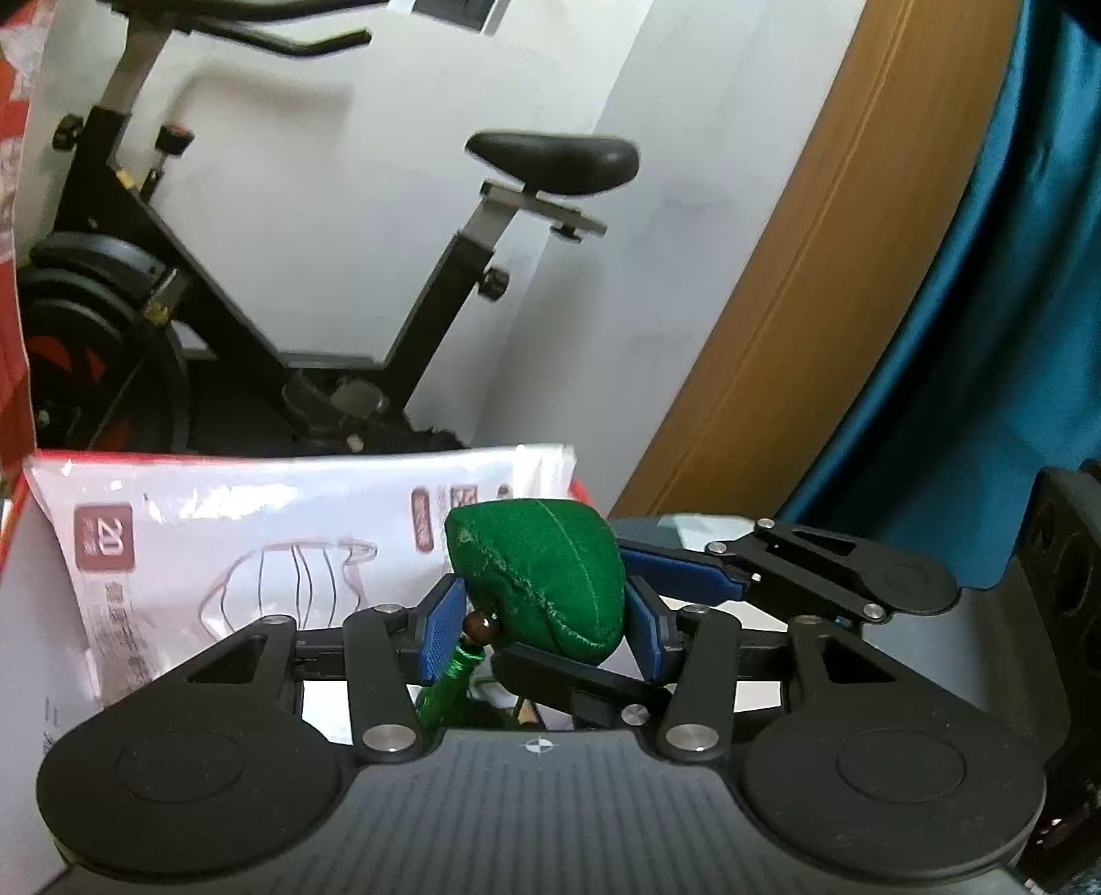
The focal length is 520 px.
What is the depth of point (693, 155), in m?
0.658
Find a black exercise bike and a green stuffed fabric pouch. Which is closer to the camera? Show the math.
Black exercise bike: at (206, 309), depth ≈ 59.4 cm
Green stuffed fabric pouch: at (540, 575), depth ≈ 14.0 cm
Compare the depths: 14.0 < 59.4
Closer to the camera: green stuffed fabric pouch
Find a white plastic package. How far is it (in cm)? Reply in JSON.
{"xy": [276, 523], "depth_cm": 20.1}
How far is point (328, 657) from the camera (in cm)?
8.8
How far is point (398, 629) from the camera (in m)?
0.100
